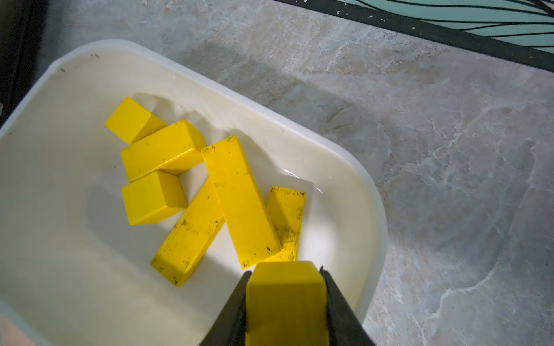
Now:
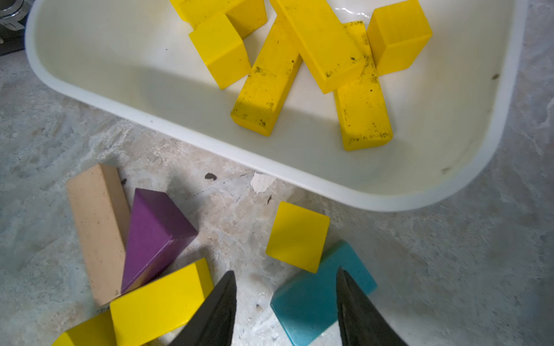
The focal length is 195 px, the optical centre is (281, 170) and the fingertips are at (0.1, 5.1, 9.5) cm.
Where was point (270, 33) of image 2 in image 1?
[203, 185]
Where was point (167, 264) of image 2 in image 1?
out of view
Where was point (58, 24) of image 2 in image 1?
out of view
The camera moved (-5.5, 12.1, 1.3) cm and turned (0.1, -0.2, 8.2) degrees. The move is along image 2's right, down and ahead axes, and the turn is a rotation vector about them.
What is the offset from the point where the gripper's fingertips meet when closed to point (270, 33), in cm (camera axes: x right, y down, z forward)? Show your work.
Match in image 1: (203, 185)
Lens distortion: small
With the camera's turn undone = (203, 185) rotated by (-0.1, 0.2, -8.2) degrees = (207, 196)
Shift in y = 196 - 33 = 163 px
Pixels from centre = 196 - 170 = 26 px
Depth = (focal length * move down - pixels from centre * move ahead) / shift = (195 * 12.1 - 26 * 1.3) / 163 = (2359.5 - 33.8) / 163 = 2325.7 / 163 = 14.3 cm
Right of the camera ≈ -0.8 cm
Down from the camera ≈ -9.4 cm
From the fingertips = (right, down, depth) - fingertips = (-0.8, -9.4, 14.3) - (0.1, 5.1, 9.5) = (-0.9, -14.5, 4.8) cm
If I closed now, would that point be between the fingertips? no
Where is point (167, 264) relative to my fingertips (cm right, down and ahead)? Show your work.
Match in image 1: out of view, so can't triangulate
Depth ≈ 13.5 cm
Right of the camera ≈ -7.9 cm
Down from the camera ≈ 6.1 cm
From the fingertips = (right, down, depth) - fingertips = (-7.9, 6.1, 13.5) - (0.1, 5.1, 9.5) = (-8.0, 1.0, 4.0) cm
If I closed now, would that point be between the fingertips? no
